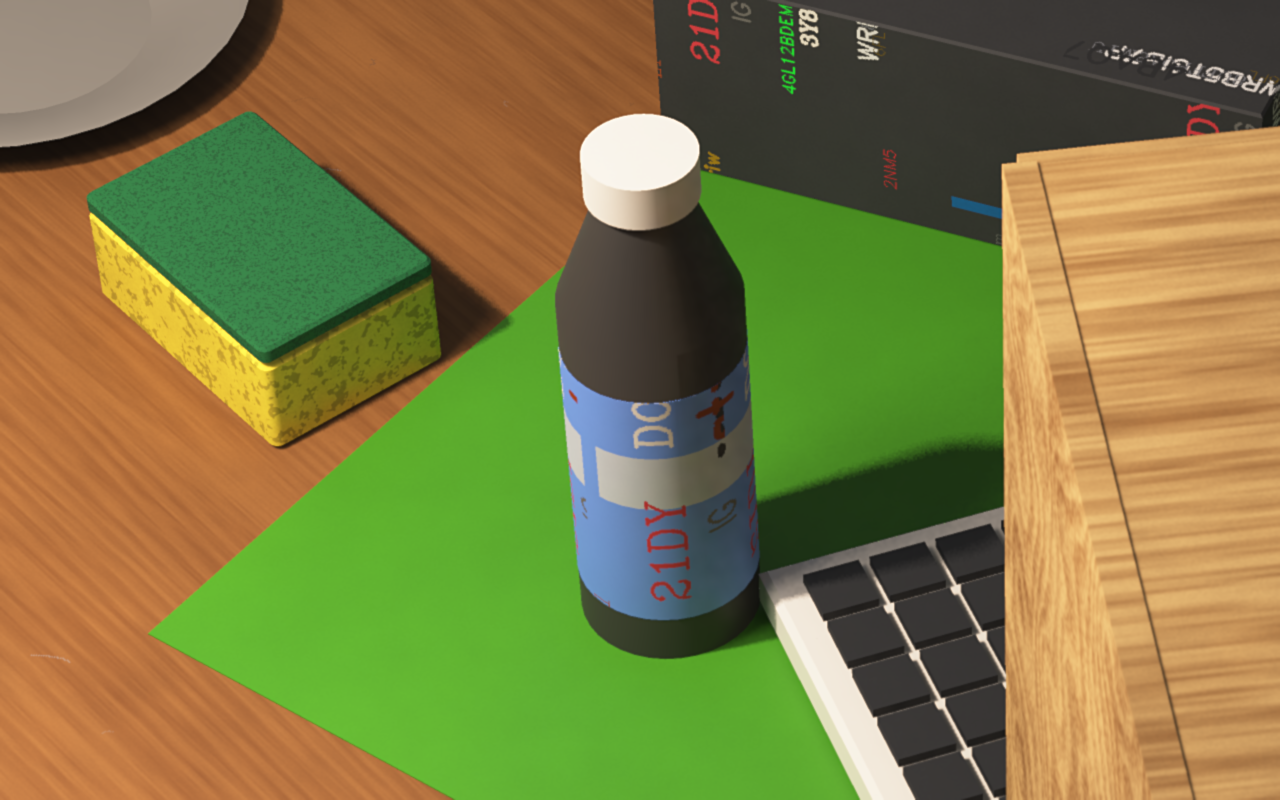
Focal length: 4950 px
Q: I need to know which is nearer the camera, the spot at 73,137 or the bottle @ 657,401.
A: the bottle @ 657,401
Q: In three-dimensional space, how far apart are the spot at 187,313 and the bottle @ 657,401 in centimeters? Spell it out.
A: nineteen centimetres
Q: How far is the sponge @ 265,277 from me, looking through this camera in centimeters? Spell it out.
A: one hundred forty centimetres
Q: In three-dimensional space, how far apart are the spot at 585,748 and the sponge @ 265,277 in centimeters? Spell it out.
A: eighteen centimetres
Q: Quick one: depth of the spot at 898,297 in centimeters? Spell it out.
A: one hundred forty-four centimetres
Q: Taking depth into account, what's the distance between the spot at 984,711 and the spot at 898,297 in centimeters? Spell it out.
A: eighteen centimetres
